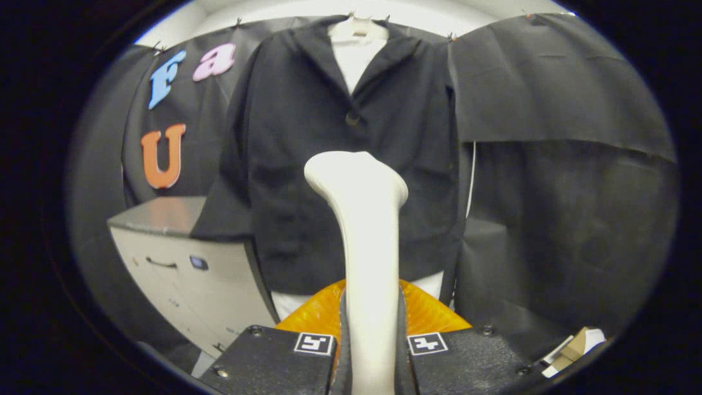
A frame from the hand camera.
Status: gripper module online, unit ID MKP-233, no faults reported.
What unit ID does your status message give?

The unit ID is MKP-233.

How far is the point at (251, 254) from me, looking through this camera?

31.3 cm

Between the spot at (368, 246) and the point at (218, 205), which is at greater depth?

the point at (218, 205)

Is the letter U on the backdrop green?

No, the letter U is orange.

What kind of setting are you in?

An indoor space hung with dark sheeting

For this image, determine the depth of the black hanging jacket at (293, 157).

28.6 cm

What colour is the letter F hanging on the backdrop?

The letter F is blue.

